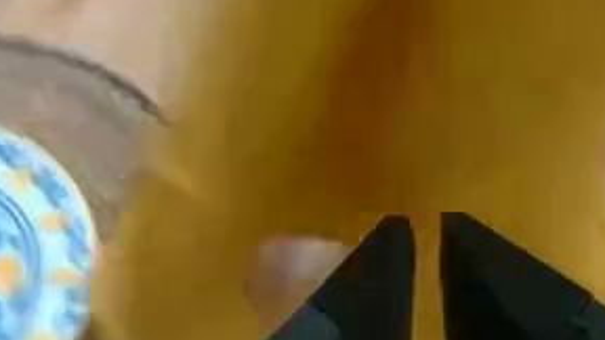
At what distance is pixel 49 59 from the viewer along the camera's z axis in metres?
0.489

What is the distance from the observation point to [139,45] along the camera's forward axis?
51.5cm

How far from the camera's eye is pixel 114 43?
20.14 inches

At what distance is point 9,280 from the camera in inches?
14.80

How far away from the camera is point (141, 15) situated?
534mm

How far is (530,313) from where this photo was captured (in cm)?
6.9

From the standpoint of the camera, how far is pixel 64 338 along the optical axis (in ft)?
1.184

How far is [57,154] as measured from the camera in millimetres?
440

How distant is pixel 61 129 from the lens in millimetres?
454
